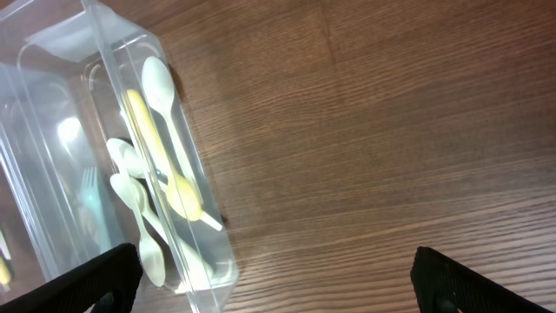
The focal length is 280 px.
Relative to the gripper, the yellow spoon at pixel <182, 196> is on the left.
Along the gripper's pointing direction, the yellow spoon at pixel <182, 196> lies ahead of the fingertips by 18 cm.
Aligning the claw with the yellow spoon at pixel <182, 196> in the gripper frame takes 10 cm left and 9 cm down.
